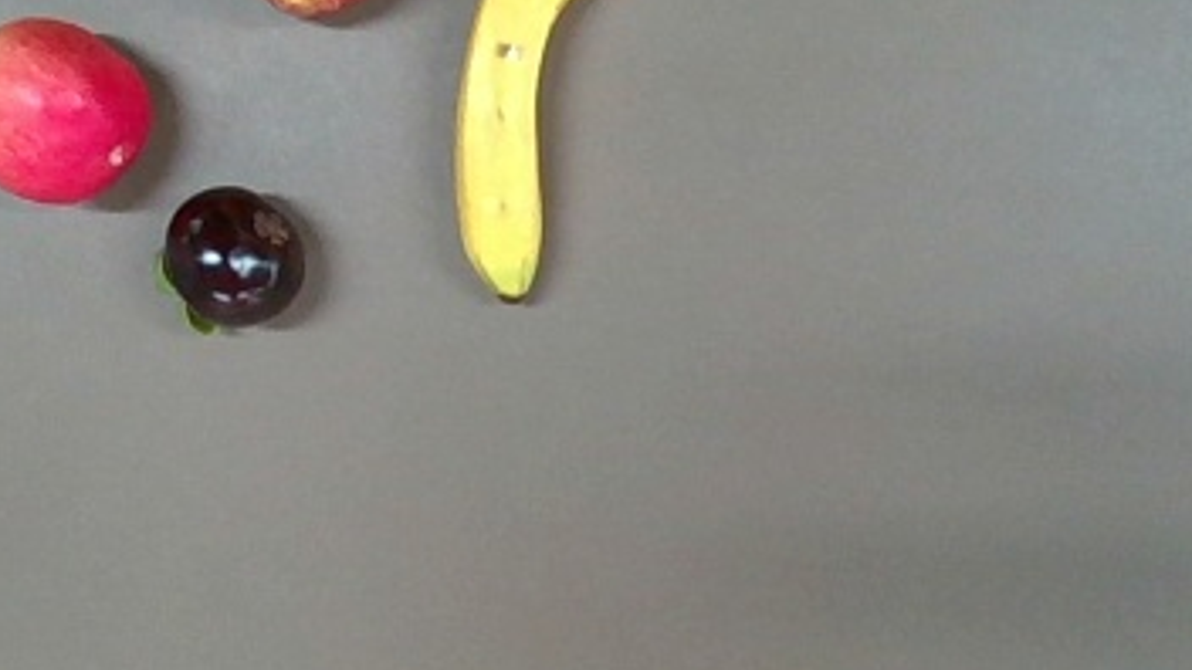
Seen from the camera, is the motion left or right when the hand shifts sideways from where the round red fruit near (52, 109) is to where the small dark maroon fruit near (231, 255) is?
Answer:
right
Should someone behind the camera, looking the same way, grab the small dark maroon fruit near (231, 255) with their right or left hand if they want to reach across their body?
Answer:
right
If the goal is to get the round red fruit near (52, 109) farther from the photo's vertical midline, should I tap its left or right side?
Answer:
right
